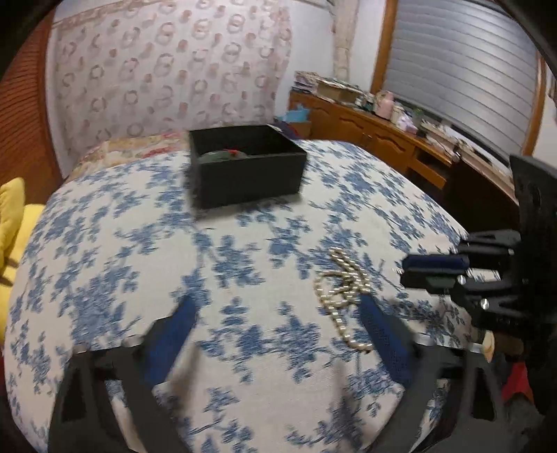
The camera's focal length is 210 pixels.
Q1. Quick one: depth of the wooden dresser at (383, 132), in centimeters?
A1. 122.9 cm

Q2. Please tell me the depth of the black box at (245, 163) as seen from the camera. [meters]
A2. 0.210 m

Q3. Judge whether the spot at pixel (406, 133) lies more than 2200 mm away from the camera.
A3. no

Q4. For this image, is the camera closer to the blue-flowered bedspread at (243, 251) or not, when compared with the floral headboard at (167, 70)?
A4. yes

